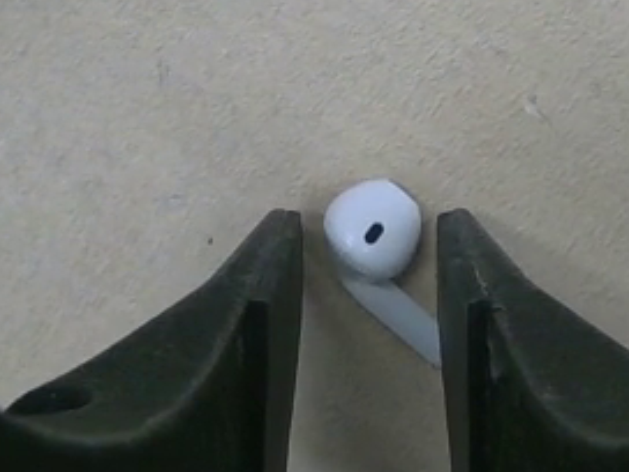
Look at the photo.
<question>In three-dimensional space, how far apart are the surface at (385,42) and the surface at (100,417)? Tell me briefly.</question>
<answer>0.092 meters</answer>
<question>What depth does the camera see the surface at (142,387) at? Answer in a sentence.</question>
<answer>Its depth is about 0.082 meters.</answer>
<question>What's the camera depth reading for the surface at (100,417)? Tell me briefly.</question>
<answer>About 0.072 meters from the camera.</answer>
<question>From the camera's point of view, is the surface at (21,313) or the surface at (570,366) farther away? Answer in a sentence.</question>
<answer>The more distant is the surface at (21,313).</answer>
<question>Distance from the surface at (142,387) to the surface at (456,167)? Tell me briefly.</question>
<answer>~0.082 meters</answer>
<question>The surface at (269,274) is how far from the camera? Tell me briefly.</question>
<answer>0.115 meters from the camera.</answer>
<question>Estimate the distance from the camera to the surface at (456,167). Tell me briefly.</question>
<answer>Somewhere near 0.150 meters.</answer>
